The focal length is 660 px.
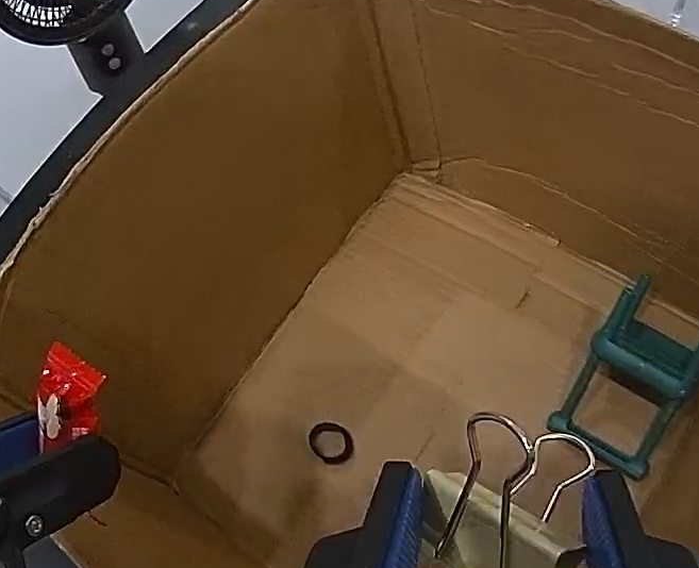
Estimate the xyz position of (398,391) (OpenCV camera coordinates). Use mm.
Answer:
(30, 68, 409)

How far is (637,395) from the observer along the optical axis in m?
0.37

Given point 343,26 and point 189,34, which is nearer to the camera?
point 343,26

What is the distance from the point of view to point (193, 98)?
306 mm

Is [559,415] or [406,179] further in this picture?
[406,179]

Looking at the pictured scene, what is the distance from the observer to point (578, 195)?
0.39 meters

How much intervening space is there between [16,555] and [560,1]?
28.9 centimetres

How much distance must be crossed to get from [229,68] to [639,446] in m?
0.31

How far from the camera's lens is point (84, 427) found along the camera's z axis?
0.17 metres

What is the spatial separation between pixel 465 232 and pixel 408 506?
0.36 metres

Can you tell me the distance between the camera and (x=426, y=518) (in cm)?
13.5

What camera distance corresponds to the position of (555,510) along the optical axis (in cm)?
34.8

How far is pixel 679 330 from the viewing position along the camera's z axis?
37.9 centimetres

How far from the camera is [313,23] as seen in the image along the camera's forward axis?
340 mm

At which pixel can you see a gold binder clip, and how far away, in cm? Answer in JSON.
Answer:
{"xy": [510, 550], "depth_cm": 12.2}

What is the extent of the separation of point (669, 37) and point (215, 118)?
0.716 ft

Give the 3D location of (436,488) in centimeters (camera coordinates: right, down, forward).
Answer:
(1.8, 4.3, 13.4)

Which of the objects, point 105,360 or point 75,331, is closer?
point 75,331
